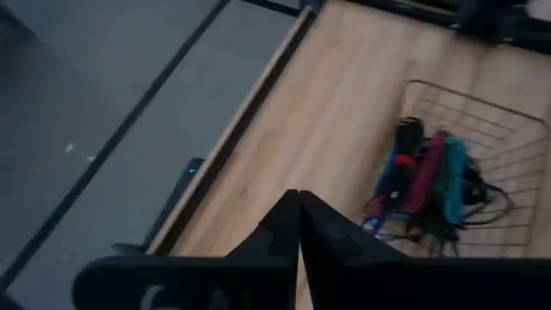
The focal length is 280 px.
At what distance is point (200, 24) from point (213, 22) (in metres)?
0.092

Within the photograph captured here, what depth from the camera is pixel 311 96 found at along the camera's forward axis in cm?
61.9

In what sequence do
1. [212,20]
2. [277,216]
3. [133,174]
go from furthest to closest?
[212,20]
[133,174]
[277,216]

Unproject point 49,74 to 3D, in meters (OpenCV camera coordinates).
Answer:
(-1.562, -0.569, 1.887)

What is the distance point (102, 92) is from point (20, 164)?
0.624 m

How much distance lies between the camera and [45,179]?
62.44 inches

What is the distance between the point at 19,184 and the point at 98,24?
1228mm

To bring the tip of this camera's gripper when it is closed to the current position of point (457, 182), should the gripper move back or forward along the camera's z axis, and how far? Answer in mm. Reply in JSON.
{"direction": "forward", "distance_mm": 327}

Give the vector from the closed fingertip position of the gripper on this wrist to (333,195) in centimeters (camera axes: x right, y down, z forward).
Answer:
(9.7, 5.4, 42.2)

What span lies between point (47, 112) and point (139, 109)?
24.88 inches

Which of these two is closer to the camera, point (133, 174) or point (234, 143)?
point (234, 143)

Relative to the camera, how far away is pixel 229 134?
58.8 cm

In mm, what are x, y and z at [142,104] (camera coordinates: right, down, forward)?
(-836, -328, 1717)

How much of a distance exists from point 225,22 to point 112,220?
1.427 m

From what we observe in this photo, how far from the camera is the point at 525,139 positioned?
1.749 ft

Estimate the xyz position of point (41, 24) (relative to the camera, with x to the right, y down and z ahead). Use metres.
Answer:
(-1.781, -1.004, 2.085)

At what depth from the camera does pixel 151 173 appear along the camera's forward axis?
1531 millimetres

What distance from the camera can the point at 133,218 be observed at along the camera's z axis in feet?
4.748

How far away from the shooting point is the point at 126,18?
2023mm

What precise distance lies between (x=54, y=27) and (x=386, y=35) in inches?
97.52

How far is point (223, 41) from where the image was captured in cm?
184.2

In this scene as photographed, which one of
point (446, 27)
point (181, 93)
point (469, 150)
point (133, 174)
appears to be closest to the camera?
point (469, 150)

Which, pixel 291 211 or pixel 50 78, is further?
pixel 50 78

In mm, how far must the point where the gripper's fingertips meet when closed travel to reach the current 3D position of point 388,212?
412

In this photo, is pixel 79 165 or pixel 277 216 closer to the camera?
pixel 277 216

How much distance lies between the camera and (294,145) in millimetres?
579

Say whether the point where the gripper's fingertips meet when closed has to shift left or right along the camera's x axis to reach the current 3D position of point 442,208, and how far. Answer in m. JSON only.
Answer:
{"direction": "right", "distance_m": 0.246}
